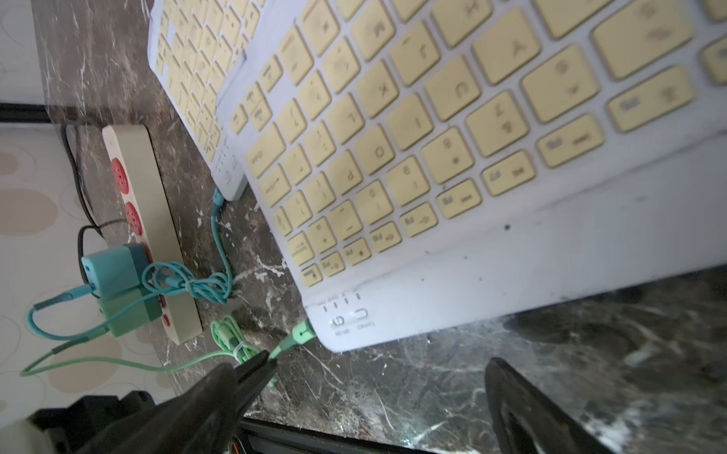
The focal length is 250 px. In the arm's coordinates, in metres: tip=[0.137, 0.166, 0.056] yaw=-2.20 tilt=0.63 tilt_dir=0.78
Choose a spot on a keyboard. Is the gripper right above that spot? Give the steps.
Keyboard: pixel (417, 122)
Where the gripper would land: (419, 301)
Offset right in the picture ≈ 0.001 m
Offset up in the picture ≈ 0.081 m
Picture right, in the arm's axes = (cos(yaw), sin(yaw)) = (cos(-2.20), sin(-2.20)) = (-0.589, -0.808)
Picture up, in the arm's axes = (-sin(yaw), cos(yaw)) = (0.808, -0.589)
Move = offset right × picture right + offset up × picture up = 0.001 × (-0.589, -0.808) + 0.081 × (0.808, -0.589) = (0.065, -0.049) m
Target = tip + move = (0.137, 0.166) + (0.065, -0.049) = (0.202, 0.117) m
Length of the move = √(0.065² + (-0.049)²) = 0.081 m
Lined up (within 0.02 m)? 0.081 ≥ 0.02, so no
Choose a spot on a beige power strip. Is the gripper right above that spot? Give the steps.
Beige power strip: pixel (127, 140)
Where the gripper would land: (419, 301)
Offset right in the picture ≈ -0.318 m
Offset up in the picture ≈ 0.062 m
Picture right, in the arm's axes = (cos(yaw), sin(yaw)) = (cos(-2.20), sin(-2.20)) = (-0.589, -0.808)
Picture up, in the arm's axes = (-sin(yaw), cos(yaw)) = (0.808, -0.589)
Move = offset right × picture right + offset up × picture up = -0.318 × (-0.589, -0.808) + 0.062 × (0.808, -0.589) = (0.237, 0.220) m
Target = tip + move = (0.137, 0.166) + (0.237, 0.220) = (0.374, 0.386) m
Length of the move = √(0.237² + 0.220²) = 0.323 m
Lined up (within 0.02 m)? 0.323 ≥ 0.02, so no
